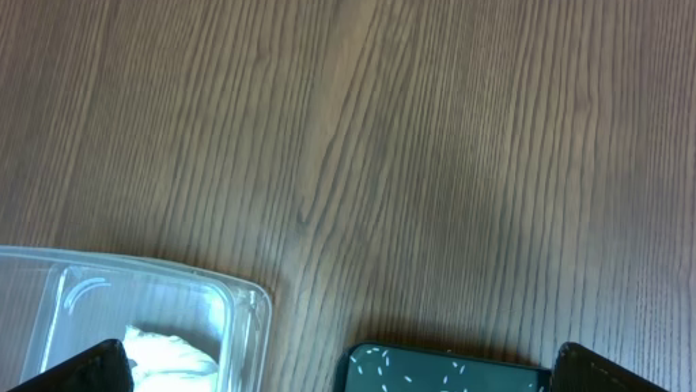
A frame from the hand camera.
Query: Tell me the distance between the camera and point column 215, row 350.
(A) 126 mm
(B) 212 mm
(C) 356 mm
Result: (C) 356 mm
Query: How much is the distance from point column 215, row 350 to point column 689, row 255?
(A) 852 mm
(B) 3946 mm
(C) 1833 mm
(D) 396 mm
Result: (D) 396 mm
Query: Quick one: depth of point column 643, row 271?
(A) 594 mm
(B) 361 mm
Result: (B) 361 mm
